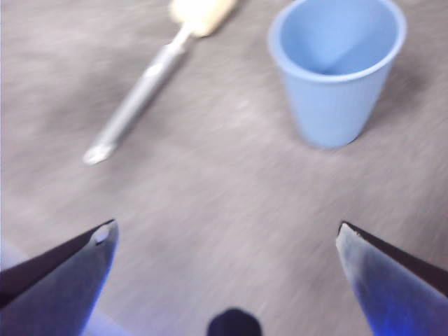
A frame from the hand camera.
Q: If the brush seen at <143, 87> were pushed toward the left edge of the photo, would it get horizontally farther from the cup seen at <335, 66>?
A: yes
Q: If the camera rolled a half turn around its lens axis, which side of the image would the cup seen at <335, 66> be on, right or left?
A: left
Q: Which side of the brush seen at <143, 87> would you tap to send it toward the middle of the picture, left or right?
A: left
